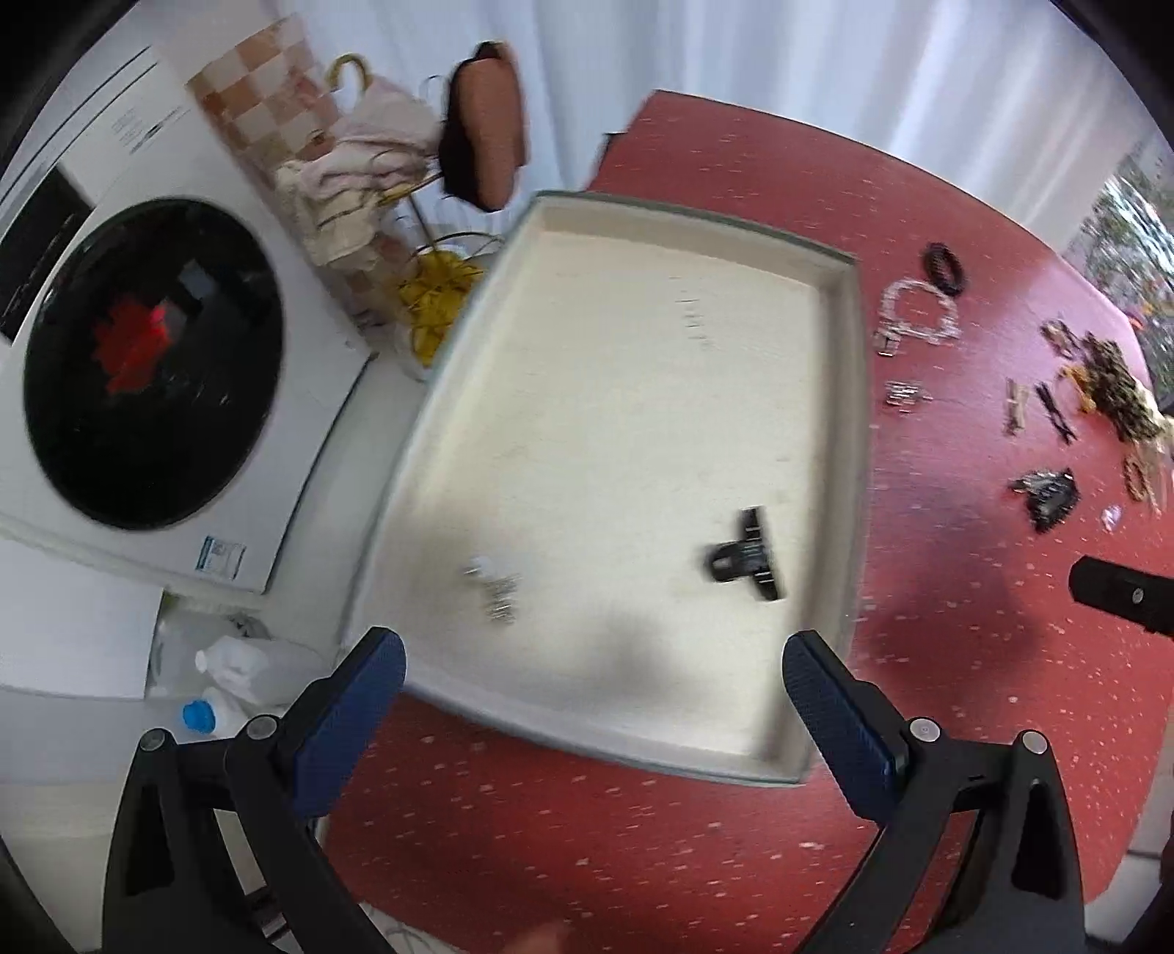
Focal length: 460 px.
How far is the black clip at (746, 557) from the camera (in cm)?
20.4
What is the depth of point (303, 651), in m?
0.723
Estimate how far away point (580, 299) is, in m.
0.251
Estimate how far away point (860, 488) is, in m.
0.178
